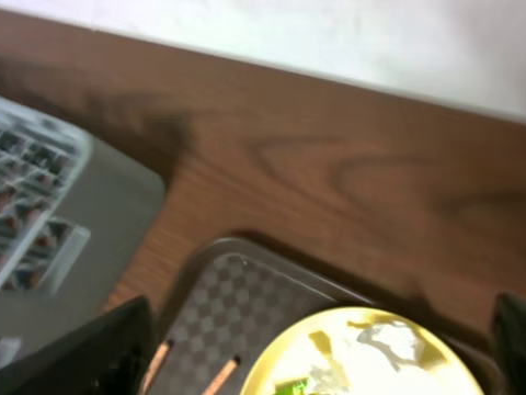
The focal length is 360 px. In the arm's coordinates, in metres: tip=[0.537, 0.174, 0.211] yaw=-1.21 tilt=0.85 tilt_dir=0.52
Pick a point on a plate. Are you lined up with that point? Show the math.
Plate: at (283, 363)
Going straight down, the gripper lands at: (360, 342)
Error right in the image ~ -0.065 m
Error up in the image ~ -0.015 m
Image right, in the arm's axes = (cos(yaw), sin(yaw)) = (cos(-1.21), sin(-1.21)) = (0.353, -0.936)
Image up, in the arm's axes = (-sin(yaw), cos(yaw)) = (0.936, 0.353)
Move = error right * image right + error up * image up = -0.065 * (0.353, -0.936) + (-0.015) * (0.936, 0.353) = (-0.037, 0.056) m
Target = tip + move = (0.537, 0.174) + (-0.037, 0.056) = (0.500, 0.230) m
Distance to move = sqrt((-0.037)**2 + 0.056**2) = 0.067 m
Lined up (within 0.02 m)? 0.067 >= 0.02, so no
